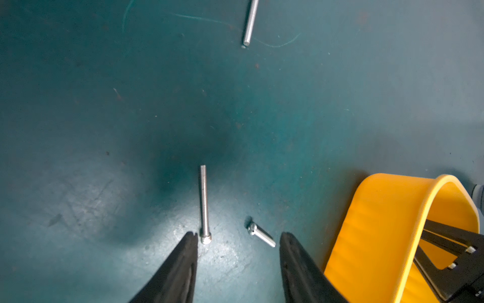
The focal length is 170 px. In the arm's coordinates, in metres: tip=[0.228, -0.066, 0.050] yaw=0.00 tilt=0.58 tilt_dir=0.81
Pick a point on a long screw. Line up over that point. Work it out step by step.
Long screw: at (204, 202)
Going straight down, the gripper lands at: (218, 213)
Error right in the picture ≈ -0.012 m
Error up in the picture ≈ 0.011 m
Picture right, in the arm's axes = (cos(yaw), sin(yaw)) = (cos(0.00), sin(0.00)) = (1.000, 0.000)
Picture up, in the arm's axes = (-sin(yaw), cos(yaw)) = (0.000, 1.000)
Move = error right × picture right + error up × picture up = -0.012 × (1.000, 0.000) + 0.011 × (0.000, 1.000) = (-0.012, 0.011) m
New position = tip + move = (0.228, -0.066) + (-0.012, 0.011) = (0.216, -0.055) m
Length of the move = √((-0.012)² + 0.011²) = 0.016 m
Lined up before the move (within 0.02 m)? 0.016 < 0.02, so yes
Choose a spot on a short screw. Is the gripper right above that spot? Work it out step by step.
Short screw: at (261, 235)
Going straight down, the gripper lands at: (218, 213)
Error right in the picture ≈ 0.037 m
Error up in the picture ≈ -0.024 m
Picture right, in the arm's axes = (cos(yaw), sin(yaw)) = (cos(0.00), sin(0.00)) = (1.000, 0.000)
Picture up, in the arm's axes = (-sin(yaw), cos(yaw)) = (0.000, 1.000)
Move = error right × picture right + error up × picture up = 0.037 × (1.000, 0.000) + (-0.024) × (0.000, 1.000) = (0.037, -0.024) m
New position = tip + move = (0.228, -0.066) + (0.037, -0.024) = (0.265, -0.090) m
Length of the move = √(0.037² + (-0.024)²) = 0.044 m
Lined up (within 0.02 m)? 0.044 ≥ 0.02, so no
